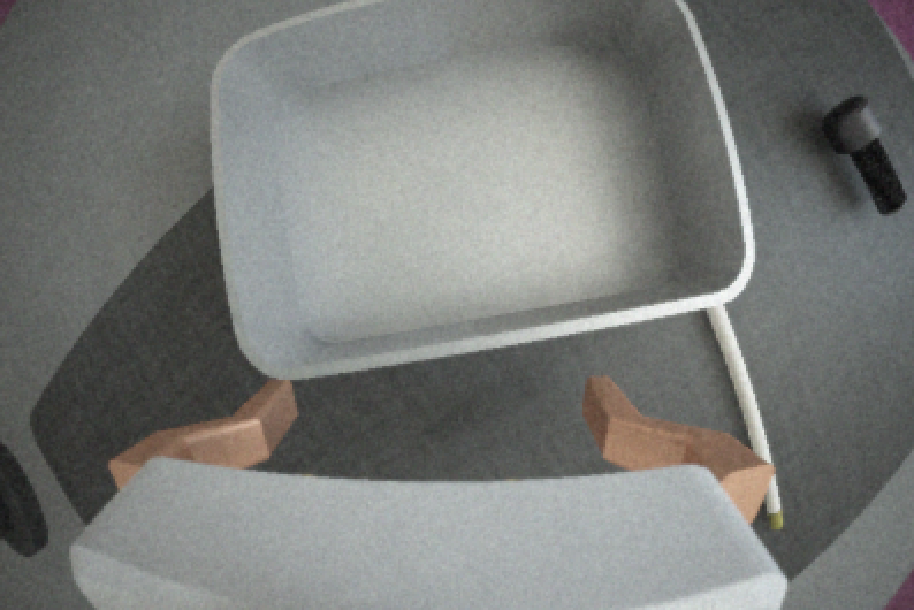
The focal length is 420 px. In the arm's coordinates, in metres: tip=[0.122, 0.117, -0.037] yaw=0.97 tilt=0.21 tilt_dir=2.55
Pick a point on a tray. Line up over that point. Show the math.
Tray: at (470, 171)
Going straight down, the gripper lands at: (440, 382)
Error right in the image ≈ 0.012 m
Error up in the image ≈ 0.074 m
Image right, in the arm's axes = (cos(yaw), sin(yaw)) = (cos(0.97), sin(0.97)) = (0.565, 0.825)
Image up, in the arm's axes = (-sin(yaw), cos(yaw)) = (-0.825, 0.565)
Move = error right × image right + error up × image up = 0.012 × (0.565, 0.825) + 0.074 × (-0.825, 0.565) = (-0.054, 0.052) m
Target = tip + move = (0.122, 0.117) + (-0.054, 0.052) = (0.068, 0.169) m
Length of the move = √((-0.054)² + 0.052²) = 0.075 m
Already lined up (within 0.02 m)? 0.075 ≥ 0.02, so no
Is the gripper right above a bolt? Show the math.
Bolt: at (866, 150)
Going straight down, the gripper lands at: (440, 382)
Error right in the image ≈ 0.193 m
Error up in the image ≈ 0.099 m
Image right, in the arm's axes = (cos(yaw), sin(yaw)) = (cos(0.97), sin(0.97)) = (0.565, 0.825)
Image up, in the arm's axes = (-sin(yaw), cos(yaw)) = (-0.825, 0.565)
Move = error right × image right + error up × image up = 0.193 × (0.565, 0.825) + 0.099 × (-0.825, 0.565) = (0.027, 0.215) m
Target = tip + move = (0.122, 0.117) + (0.027, 0.215) = (0.149, 0.332) m
Length of the move = √(0.027² + 0.215²) = 0.217 m
Lined up (within 0.02 m)? 0.217 ≥ 0.02, so no
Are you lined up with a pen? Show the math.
Pen: at (747, 403)
Going straight down, the gripper lands at: (440, 382)
Error right in the image ≈ 0.124 m
Error up in the image ≈ -0.013 m
Image right, in the arm's axes = (cos(yaw), sin(yaw)) = (cos(0.97), sin(0.97)) = (0.565, 0.825)
Image up, in the arm's axes = (-sin(yaw), cos(yaw)) = (-0.825, 0.565)
Move = error right × image right + error up × image up = 0.124 × (0.565, 0.825) + (-0.013) × (-0.825, 0.565) = (0.081, 0.095) m
Target = tip + move = (0.122, 0.117) + (0.081, 0.095) = (0.203, 0.212) m
Length of the move = √(0.081² + 0.095²) = 0.125 m
Lined up (within 0.02 m)? 0.125 ≥ 0.02, so no
